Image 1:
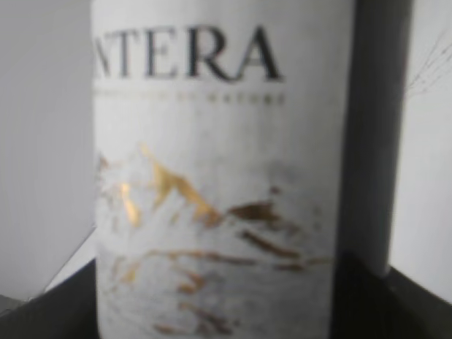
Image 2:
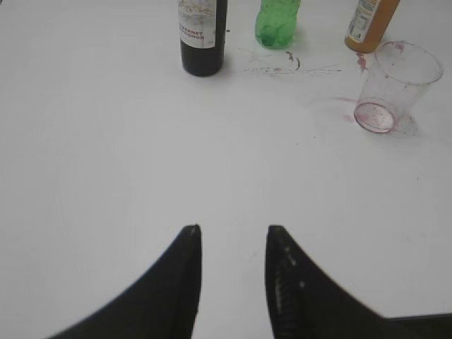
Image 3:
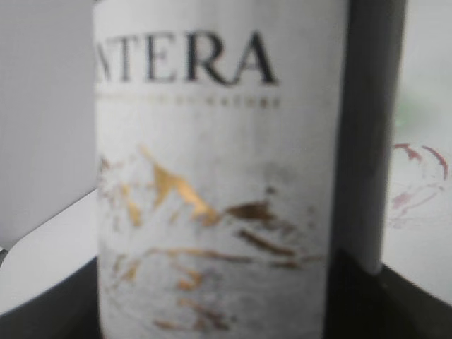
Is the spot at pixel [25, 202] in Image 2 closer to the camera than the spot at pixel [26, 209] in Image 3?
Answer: yes
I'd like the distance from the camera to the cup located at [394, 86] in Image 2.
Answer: roughly 403 millimetres
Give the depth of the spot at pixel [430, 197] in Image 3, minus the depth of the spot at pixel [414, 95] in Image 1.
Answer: -49 millimetres
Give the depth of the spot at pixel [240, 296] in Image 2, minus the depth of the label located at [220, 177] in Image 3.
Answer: 255 millimetres
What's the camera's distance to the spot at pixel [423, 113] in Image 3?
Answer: roughly 253 millimetres
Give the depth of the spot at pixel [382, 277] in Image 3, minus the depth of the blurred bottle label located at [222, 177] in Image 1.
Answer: 23 millimetres
